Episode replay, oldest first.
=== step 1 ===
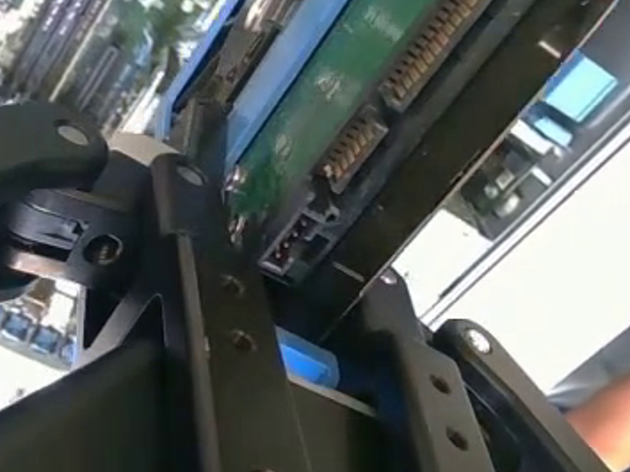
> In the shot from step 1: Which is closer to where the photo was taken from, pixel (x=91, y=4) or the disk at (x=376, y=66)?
The closer one is the disk at (x=376, y=66).
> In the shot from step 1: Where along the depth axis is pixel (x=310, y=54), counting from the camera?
It's roughly 4.8 in from the lens.
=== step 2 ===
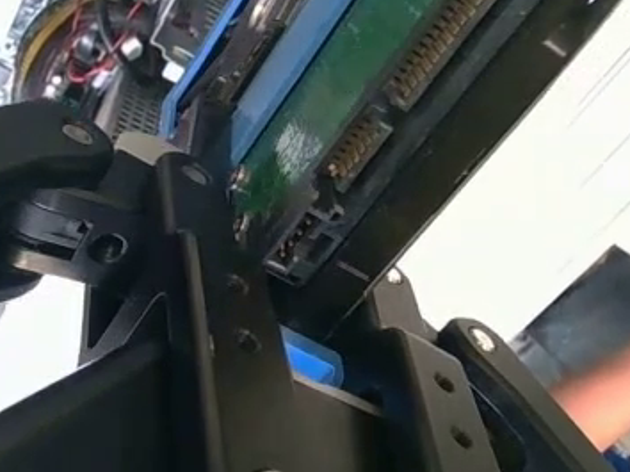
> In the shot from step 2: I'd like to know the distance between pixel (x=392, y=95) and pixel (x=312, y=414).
I'd say 1.8 in.
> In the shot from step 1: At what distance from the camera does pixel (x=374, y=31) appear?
Approximately 4.2 in.
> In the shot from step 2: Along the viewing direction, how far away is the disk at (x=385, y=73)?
Looks like 4.0 in.
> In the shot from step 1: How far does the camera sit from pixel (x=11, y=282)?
3.8 in.
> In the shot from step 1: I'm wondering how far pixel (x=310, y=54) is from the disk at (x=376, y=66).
0.9 in or so.
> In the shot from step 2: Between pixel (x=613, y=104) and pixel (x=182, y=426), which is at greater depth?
I think pixel (x=613, y=104).
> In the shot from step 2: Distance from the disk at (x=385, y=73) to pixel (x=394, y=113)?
Somewhere around 0.2 in.
